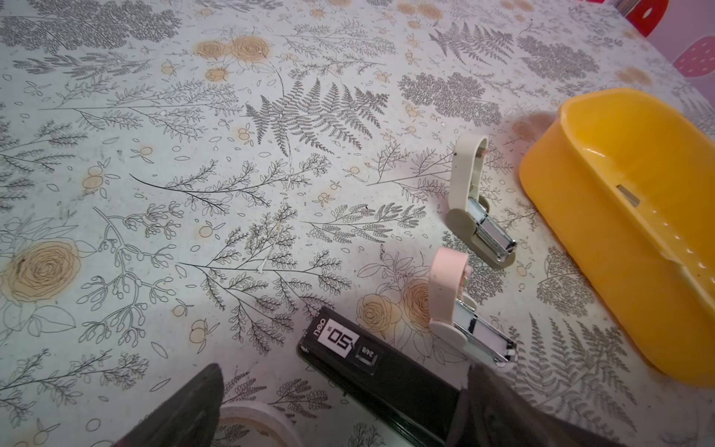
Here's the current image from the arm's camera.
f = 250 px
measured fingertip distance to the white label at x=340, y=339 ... 4 cm
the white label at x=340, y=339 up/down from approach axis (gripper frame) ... down by 2 cm
